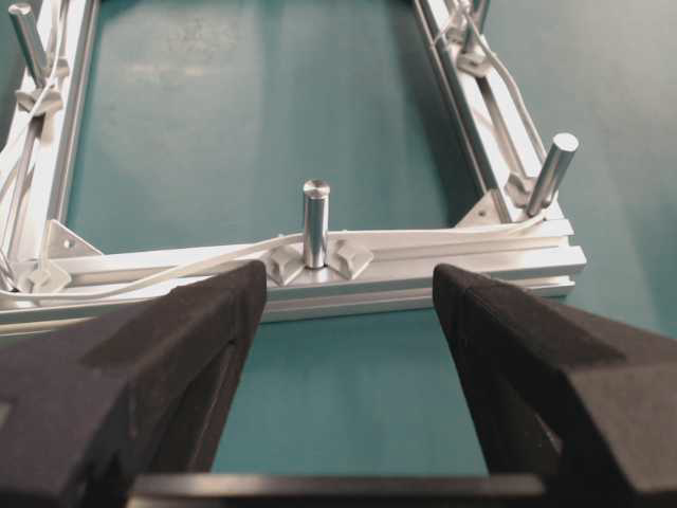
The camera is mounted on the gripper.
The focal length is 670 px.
Operator: In this image, is the spot at [465, 158] over 100 cm away from the camera? Return JSON.
Robot: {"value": false}
Operator: What distance is the spot at [275, 162] from the camera at, in cm? Return JSON.
Robot: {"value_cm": 42.1}
Operator: From the camera's viewpoint, is the spot at [643, 348] closer in than the spot at [154, 207]? Return JSON.
Robot: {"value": true}
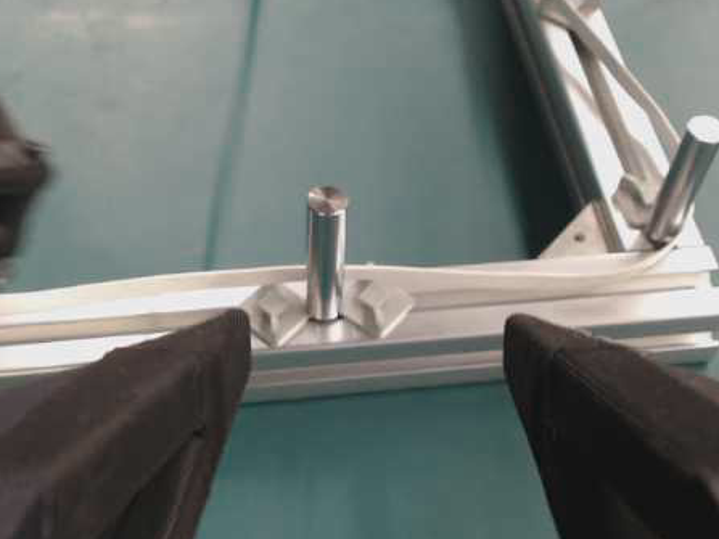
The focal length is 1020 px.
Operator: In this image, is the spot at [587, 12] over 100 cm away from the camera? Return JSON.
Robot: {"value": false}
Operator: What distance is the spot at [197, 124] from the camera at, in cm? Return JSON.
Robot: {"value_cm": 43.3}
Operator: From the camera's viewpoint, is the spot at [301, 272] closer in than the spot at [692, 407]? Return JSON.
Robot: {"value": false}
